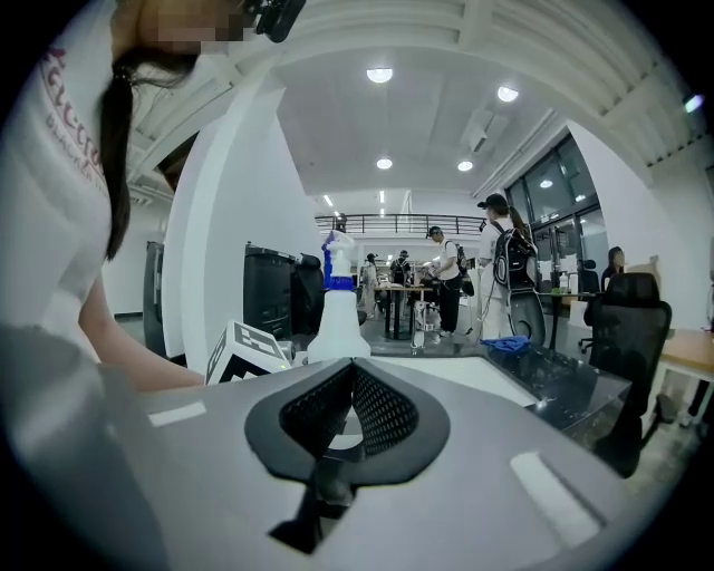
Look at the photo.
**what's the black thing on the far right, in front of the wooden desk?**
it's an office chair with a mesh back and a headrest.

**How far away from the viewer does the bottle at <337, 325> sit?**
Depth: 0.19 meters.

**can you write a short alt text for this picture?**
a fisheye view from a gripper in a bright white workspace, with several people standing around in the background.

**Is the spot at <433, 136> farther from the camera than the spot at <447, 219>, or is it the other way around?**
The spot at <447, 219>.

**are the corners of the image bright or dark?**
dark, from the round fisheye lens

